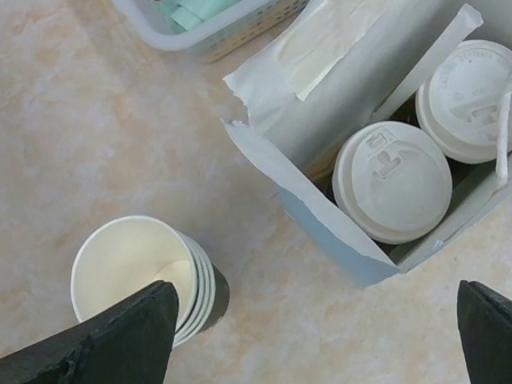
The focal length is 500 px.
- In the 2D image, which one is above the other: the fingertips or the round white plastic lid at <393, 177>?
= the round white plastic lid at <393, 177>
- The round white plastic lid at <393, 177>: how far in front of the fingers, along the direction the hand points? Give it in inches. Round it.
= 7
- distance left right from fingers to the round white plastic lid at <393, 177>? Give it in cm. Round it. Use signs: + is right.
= 6
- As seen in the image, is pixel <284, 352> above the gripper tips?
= no
